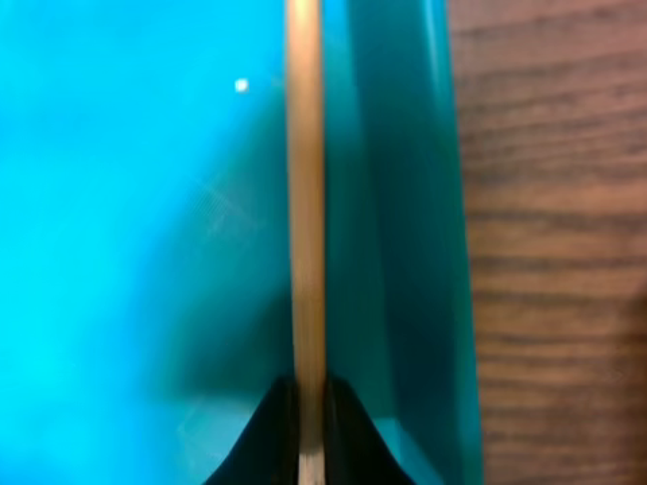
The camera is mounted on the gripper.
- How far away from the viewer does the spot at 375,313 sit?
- 9.3 cm
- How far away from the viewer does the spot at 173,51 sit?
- 8.3 cm
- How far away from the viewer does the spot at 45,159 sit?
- 8.7 cm
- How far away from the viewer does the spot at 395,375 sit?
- 9.6 cm
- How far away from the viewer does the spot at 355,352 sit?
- 9.5 cm
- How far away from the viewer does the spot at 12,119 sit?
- 8.6 cm
